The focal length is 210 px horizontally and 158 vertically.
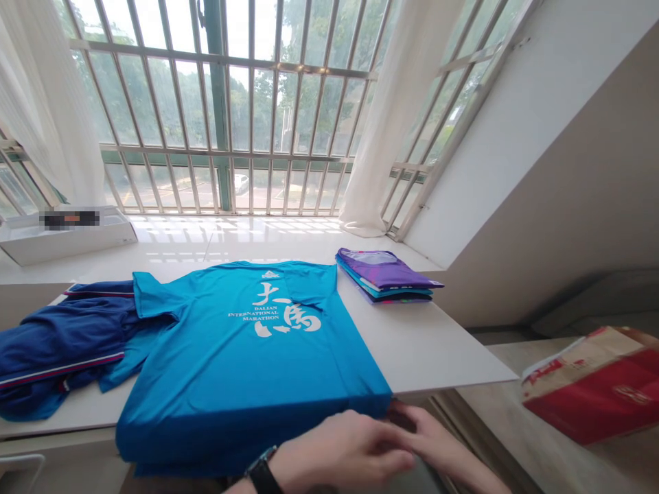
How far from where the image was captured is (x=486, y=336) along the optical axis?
1485 mm

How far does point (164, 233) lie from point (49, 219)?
1.741ft

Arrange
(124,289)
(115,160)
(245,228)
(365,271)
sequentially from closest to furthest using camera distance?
(124,289) < (365,271) < (115,160) < (245,228)

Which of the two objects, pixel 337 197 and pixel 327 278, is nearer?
pixel 327 278

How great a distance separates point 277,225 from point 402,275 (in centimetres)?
79.6

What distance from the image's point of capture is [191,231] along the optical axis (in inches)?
46.19

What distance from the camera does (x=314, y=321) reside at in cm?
46.6

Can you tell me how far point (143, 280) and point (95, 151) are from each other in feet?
2.862

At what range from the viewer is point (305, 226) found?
119.3cm

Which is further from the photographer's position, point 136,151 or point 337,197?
point 337,197

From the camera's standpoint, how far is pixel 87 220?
3.004 ft

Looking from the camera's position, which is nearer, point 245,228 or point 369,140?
point 369,140

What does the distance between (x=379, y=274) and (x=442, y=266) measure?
494 mm

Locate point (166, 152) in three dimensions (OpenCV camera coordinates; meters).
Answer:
(-0.754, -0.590, 0.847)

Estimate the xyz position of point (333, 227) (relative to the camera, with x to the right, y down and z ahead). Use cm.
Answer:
(1.4, -14.6, 123.5)

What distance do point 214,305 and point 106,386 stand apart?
0.227 metres

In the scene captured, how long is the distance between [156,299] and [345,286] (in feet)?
1.528

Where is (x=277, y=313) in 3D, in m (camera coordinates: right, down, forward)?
(-0.116, 0.200, 0.467)

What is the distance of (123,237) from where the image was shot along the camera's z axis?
2.319 feet

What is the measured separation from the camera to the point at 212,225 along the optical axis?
1169 millimetres

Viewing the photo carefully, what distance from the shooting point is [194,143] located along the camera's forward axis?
89.3 centimetres

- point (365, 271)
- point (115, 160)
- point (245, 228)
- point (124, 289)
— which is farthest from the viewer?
point (245, 228)

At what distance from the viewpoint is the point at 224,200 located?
115.7 cm
